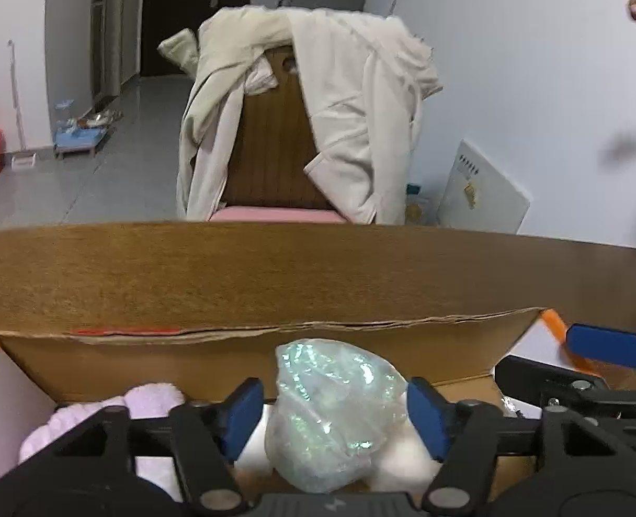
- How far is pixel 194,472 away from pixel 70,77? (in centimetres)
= 298.9
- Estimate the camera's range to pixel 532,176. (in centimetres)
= 93.4
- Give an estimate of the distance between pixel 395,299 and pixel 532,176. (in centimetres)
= 84.8
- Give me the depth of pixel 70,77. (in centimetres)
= 211.8
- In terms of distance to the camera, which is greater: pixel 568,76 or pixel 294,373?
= pixel 568,76
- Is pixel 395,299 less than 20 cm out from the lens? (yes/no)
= no
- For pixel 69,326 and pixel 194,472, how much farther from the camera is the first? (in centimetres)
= 17.4
